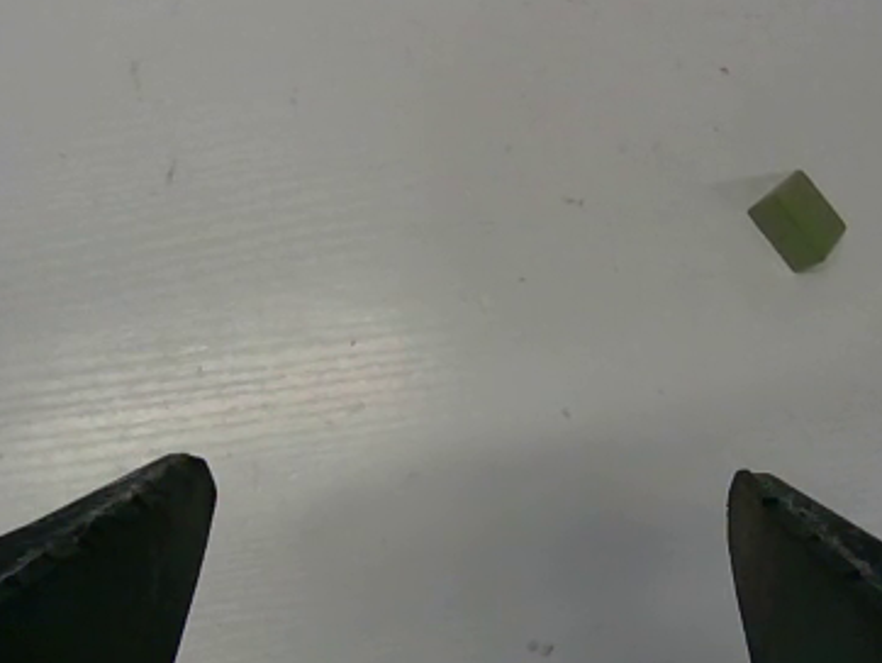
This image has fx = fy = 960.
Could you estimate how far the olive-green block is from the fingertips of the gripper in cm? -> 24 centimetres.
